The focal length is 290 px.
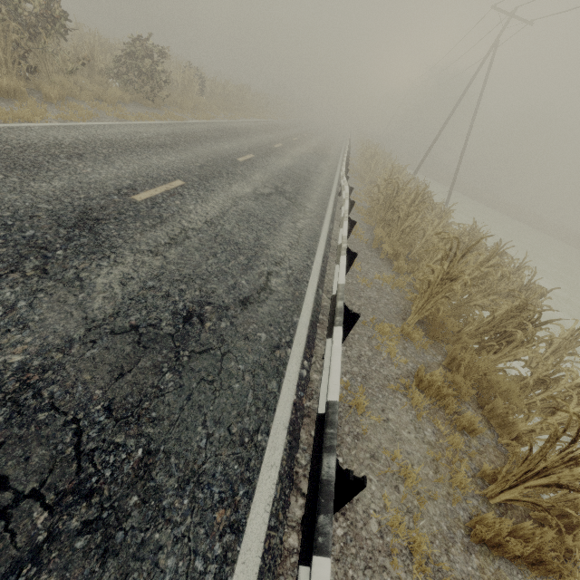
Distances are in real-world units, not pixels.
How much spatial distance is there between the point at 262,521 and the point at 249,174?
9.10m

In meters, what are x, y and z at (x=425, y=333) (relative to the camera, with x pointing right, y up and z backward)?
(2.74, -0.87, -5.86)

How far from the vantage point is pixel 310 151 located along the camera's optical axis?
1862 centimetres

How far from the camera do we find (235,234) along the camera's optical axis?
18.8 ft

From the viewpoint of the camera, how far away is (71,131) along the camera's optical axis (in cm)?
707

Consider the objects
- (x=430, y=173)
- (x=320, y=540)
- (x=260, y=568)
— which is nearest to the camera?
(x=320, y=540)

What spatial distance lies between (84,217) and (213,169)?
483 cm

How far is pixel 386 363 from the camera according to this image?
4621mm

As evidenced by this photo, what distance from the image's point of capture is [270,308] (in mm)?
4355

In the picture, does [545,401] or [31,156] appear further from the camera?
[31,156]

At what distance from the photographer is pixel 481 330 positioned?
5.89 m

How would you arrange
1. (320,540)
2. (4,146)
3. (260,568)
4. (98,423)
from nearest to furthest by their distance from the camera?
(320,540), (260,568), (98,423), (4,146)

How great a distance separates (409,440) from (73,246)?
4.91 meters

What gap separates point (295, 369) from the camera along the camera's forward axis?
3.63 metres

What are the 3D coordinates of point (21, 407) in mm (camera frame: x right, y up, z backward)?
(-2032, -888, -2193)

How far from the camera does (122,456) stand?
7.25 feet

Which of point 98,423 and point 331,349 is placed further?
point 331,349

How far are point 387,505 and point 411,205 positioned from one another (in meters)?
8.22

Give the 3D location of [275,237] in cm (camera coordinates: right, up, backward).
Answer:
(-31, 114, -637)

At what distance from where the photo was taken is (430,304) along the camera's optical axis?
5602 mm

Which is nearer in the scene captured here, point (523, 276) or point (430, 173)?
point (523, 276)
